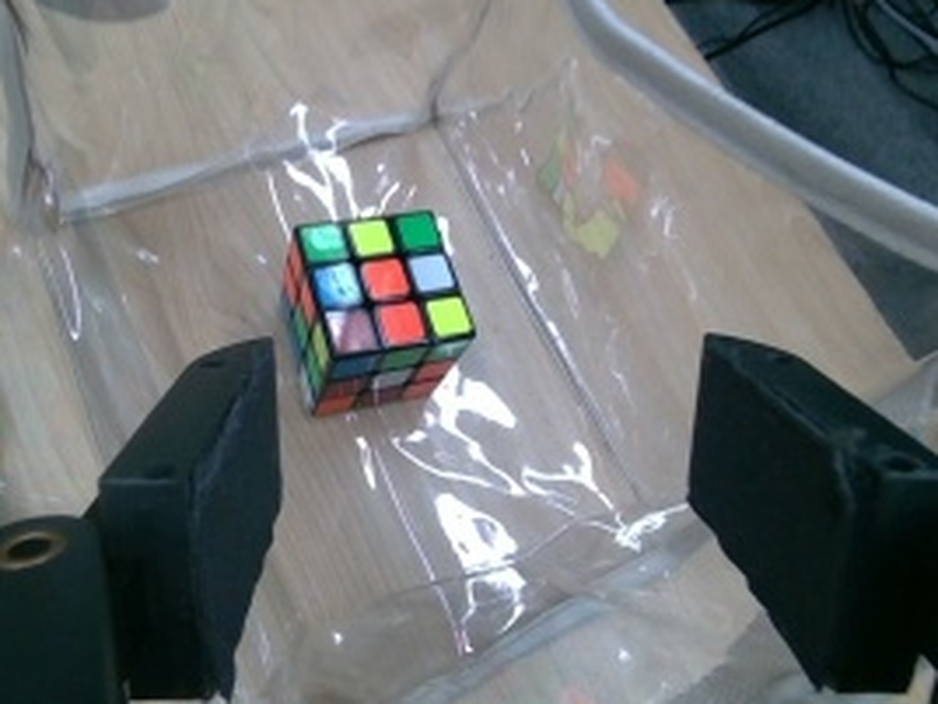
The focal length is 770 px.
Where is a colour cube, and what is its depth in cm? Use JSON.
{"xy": [376, 299], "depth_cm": 27.1}
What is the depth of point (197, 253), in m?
0.33
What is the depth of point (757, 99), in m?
1.42
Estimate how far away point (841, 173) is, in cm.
13.6
